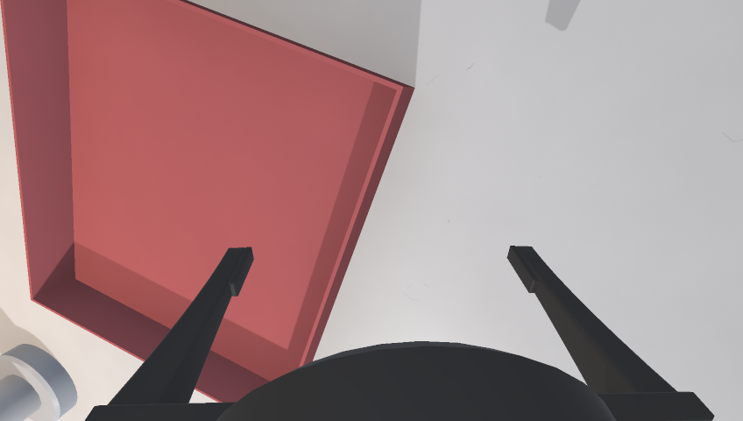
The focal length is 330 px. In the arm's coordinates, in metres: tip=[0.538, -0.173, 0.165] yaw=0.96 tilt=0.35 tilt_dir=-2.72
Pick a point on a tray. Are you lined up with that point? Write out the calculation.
Tray: pixel (190, 174)
Where the gripper would land: (408, 202)
Offset right in the picture ≈ -0.148 m
Offset up in the picture ≈ 0.006 m
Picture right, in the arm's axes = (cos(yaw), sin(yaw)) = (cos(0.96), sin(0.96)) = (0.574, 0.819)
Picture up, in the arm's axes = (-sin(yaw), cos(yaw)) = (-0.819, 0.574)
Move = offset right * picture right + offset up * picture up = -0.148 * (0.574, 0.819) + 0.006 * (-0.819, 0.574) = (-0.090, -0.118) m
Goal = tip + move = (0.538, -0.173) + (-0.090, -0.118) = (0.448, -0.291) m
Distance to move = sqrt((-0.090)^2 + (-0.118)^2) = 0.148 m
Lined up (within 0.02 m)? 0.148 >= 0.02, so no
